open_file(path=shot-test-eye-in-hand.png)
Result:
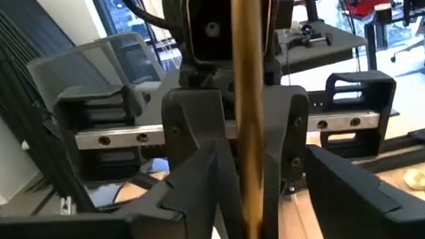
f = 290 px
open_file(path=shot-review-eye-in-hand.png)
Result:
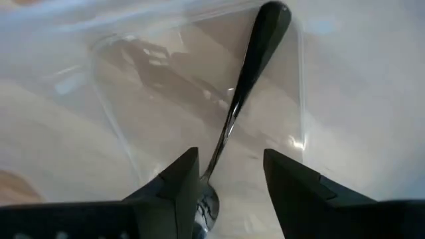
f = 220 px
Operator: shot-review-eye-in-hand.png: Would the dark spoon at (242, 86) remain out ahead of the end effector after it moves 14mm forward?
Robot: yes
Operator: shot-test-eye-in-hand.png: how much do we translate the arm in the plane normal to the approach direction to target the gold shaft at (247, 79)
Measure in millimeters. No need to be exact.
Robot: 9mm to the left and 30mm up, roughly.
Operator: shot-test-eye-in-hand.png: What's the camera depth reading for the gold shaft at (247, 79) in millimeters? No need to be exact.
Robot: About 94mm.
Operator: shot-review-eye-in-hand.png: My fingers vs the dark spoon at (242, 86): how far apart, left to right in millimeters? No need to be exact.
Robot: 5mm to the right, roughly.
